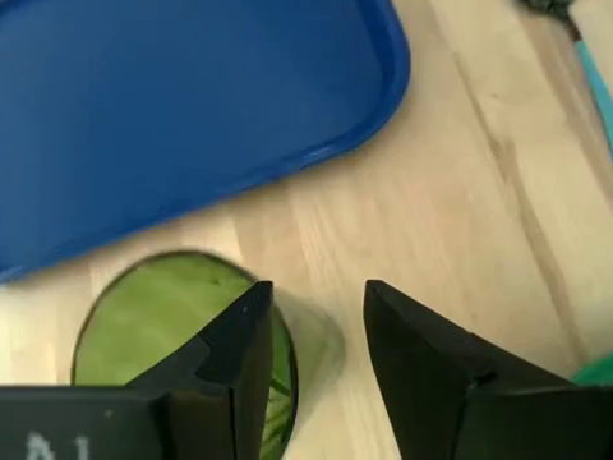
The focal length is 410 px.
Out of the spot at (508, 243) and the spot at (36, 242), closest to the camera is the spot at (508, 243).
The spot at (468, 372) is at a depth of six centimetres.
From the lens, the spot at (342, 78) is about thirty-one centimetres away.
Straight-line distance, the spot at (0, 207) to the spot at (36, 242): six centimetres.
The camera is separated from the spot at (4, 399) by three centimetres.
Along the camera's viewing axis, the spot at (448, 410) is seven centimetres out.
